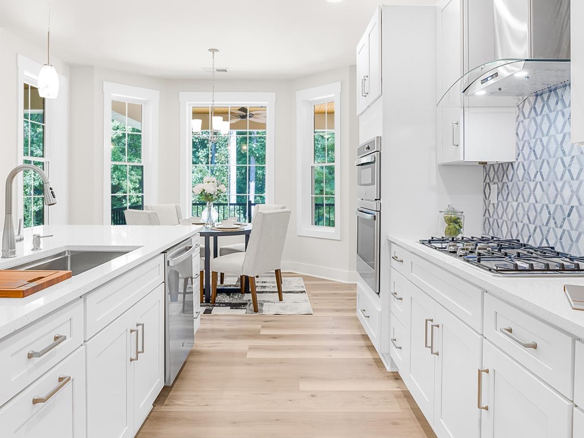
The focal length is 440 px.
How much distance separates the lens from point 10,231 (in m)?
1.83

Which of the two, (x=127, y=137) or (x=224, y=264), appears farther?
(x=127, y=137)

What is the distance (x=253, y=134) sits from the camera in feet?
20.4

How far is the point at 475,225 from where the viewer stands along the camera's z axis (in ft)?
9.49

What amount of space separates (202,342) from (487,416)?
237cm

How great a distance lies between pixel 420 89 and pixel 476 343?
5.84 feet

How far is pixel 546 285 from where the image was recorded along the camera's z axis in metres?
1.40

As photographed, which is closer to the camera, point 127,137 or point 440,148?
point 440,148

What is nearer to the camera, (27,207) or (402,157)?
(402,157)

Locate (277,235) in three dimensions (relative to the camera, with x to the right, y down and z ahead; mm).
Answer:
(-141, 149, 4327)

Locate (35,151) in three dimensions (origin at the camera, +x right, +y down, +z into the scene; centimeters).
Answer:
(-291, -77, 496)

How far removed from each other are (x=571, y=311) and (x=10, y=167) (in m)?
4.81

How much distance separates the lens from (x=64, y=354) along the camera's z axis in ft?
4.32

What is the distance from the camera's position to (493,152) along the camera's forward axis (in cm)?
244

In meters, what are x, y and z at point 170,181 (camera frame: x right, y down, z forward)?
(-1.71, -0.53, 6.20)

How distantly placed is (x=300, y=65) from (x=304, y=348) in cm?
348

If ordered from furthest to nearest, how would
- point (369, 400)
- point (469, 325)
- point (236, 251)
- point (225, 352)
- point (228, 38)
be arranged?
1. point (236, 251)
2. point (228, 38)
3. point (225, 352)
4. point (369, 400)
5. point (469, 325)

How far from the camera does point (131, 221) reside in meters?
4.72

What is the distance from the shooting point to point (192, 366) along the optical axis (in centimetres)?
300

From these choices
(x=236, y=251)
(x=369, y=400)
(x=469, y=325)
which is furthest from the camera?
(x=236, y=251)

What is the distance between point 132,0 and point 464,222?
3032 millimetres

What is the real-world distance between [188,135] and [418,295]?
185 inches

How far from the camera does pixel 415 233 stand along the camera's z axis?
2.91 m
